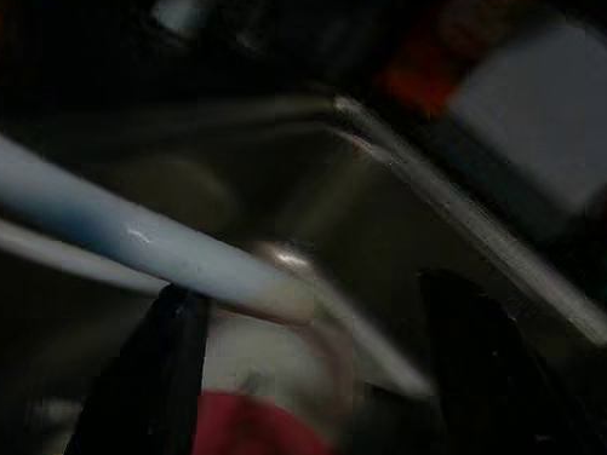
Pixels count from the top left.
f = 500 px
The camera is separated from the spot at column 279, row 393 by 42 cm.
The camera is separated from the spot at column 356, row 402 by 46 cm.
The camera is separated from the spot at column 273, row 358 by 44 cm.
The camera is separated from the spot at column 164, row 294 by 9 cm.
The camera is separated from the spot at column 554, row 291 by 49 cm.
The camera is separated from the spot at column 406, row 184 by 52 cm.
